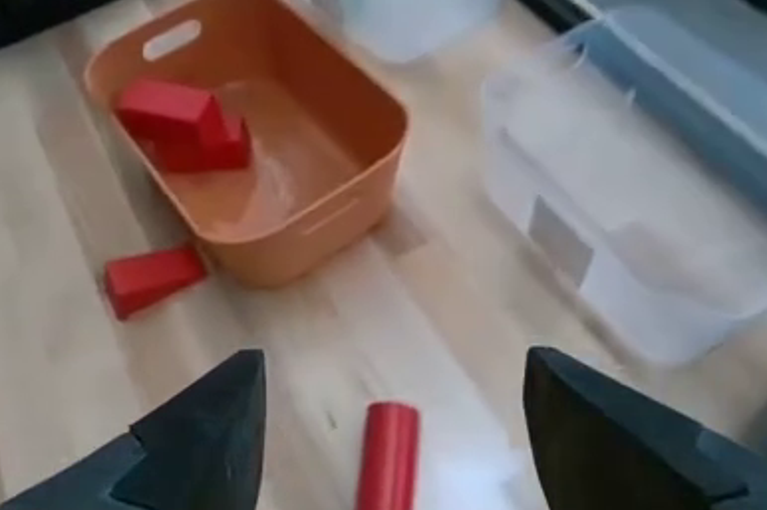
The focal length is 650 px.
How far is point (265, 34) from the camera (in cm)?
47.9
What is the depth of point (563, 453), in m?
0.088
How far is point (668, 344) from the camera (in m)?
0.354
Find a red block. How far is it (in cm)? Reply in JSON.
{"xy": [388, 465], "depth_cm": 32.4}
